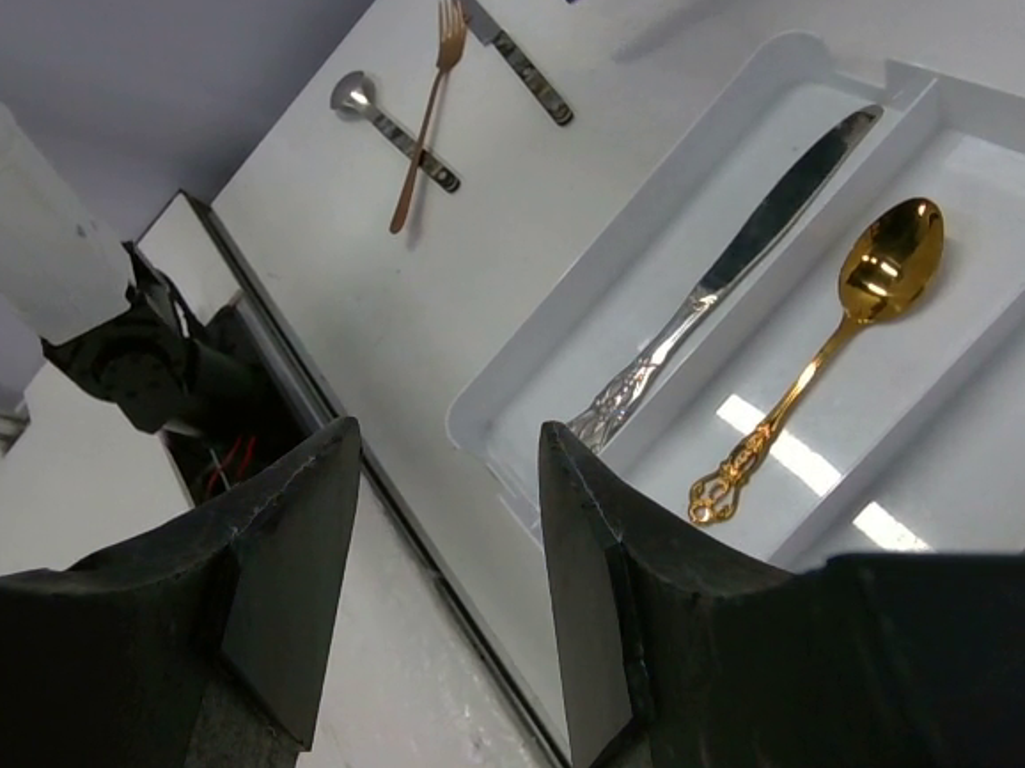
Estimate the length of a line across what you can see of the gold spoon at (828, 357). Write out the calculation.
Actual span: about 15.7 cm
Edge pixels: (719, 521), (932, 202)
Span in pixels = sqrt((932 - 719)^2 + (521 - 202)^2) = 384 px
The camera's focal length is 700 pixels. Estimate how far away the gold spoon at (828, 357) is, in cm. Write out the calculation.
Distance = focal length * actual span / span in pixels = 700 * 15.7 / 384 = 28.6 cm
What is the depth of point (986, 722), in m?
0.029
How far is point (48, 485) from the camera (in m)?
0.635
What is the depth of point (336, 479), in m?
0.125
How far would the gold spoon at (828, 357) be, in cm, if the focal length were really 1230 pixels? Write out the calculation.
Distance = focal length * actual span / span in pixels = 1230 * 15.7 / 384 = 50.3 cm
